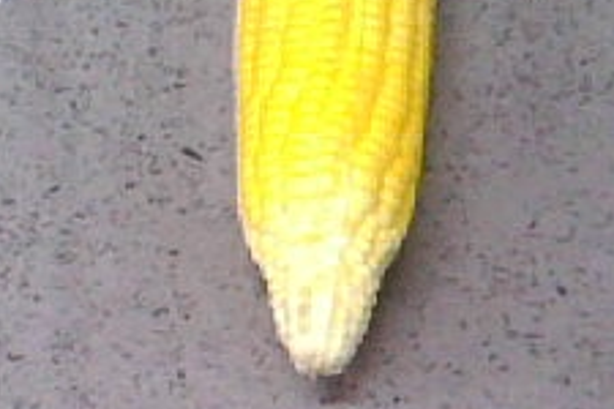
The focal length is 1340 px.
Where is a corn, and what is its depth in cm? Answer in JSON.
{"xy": [334, 47], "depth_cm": 31.2}
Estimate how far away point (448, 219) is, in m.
0.339
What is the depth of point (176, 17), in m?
0.379
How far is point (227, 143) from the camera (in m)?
0.353
